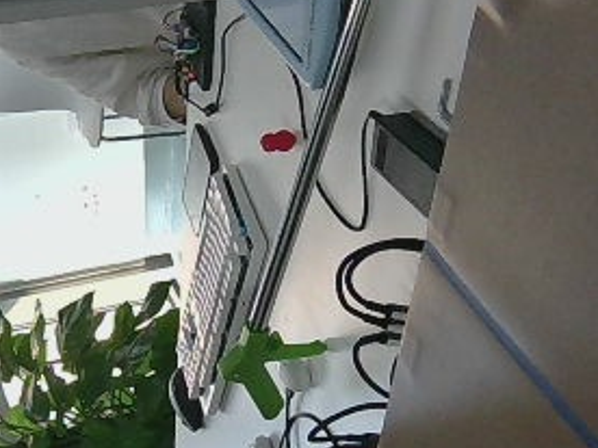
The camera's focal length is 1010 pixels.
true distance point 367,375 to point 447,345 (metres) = 0.17
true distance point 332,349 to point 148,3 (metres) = 0.65
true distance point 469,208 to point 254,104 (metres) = 0.54
